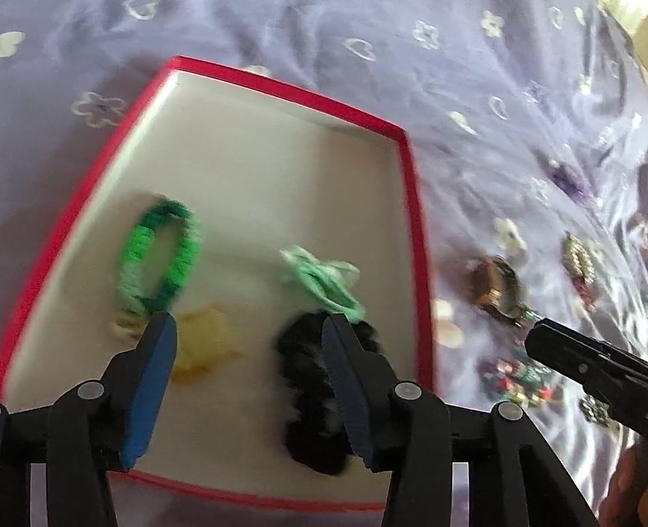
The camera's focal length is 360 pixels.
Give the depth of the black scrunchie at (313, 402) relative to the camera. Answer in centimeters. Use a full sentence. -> The camera is separated from the black scrunchie at (313, 402) by 16.8 cm.
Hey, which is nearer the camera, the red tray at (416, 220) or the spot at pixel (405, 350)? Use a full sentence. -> In the comparison between the red tray at (416, 220) and the spot at pixel (405, 350), the closer to the camera is the spot at pixel (405, 350).
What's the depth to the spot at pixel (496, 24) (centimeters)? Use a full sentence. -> The spot at pixel (496, 24) lies at roughly 43.6 cm from the camera.
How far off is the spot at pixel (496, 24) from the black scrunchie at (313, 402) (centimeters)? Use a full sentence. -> distance from the black scrunchie at (313, 402) to the spot at pixel (496, 24) is roughly 58.5 cm
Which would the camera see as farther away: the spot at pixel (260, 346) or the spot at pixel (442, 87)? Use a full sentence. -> Of the spot at pixel (260, 346) and the spot at pixel (442, 87), the one with the larger depth is the spot at pixel (442, 87).
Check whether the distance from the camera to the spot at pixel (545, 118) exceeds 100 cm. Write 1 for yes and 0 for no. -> 0
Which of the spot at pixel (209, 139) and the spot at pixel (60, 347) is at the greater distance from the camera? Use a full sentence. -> Between the spot at pixel (60, 347) and the spot at pixel (209, 139), the one that lies farther from the camera is the spot at pixel (209, 139).
